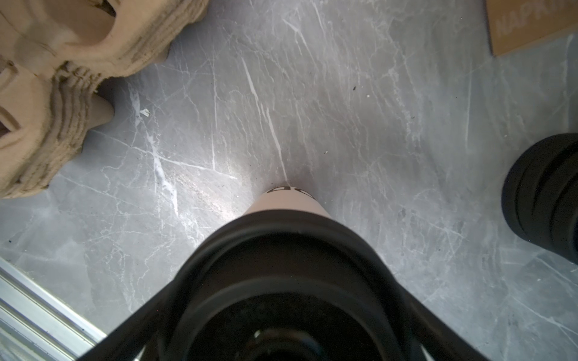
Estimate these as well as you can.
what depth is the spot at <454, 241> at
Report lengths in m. 0.178 m
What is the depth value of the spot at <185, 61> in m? 0.162 m
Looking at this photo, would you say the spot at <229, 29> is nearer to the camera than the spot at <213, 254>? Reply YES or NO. NO
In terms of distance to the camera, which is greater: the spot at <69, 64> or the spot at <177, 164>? the spot at <177, 164>
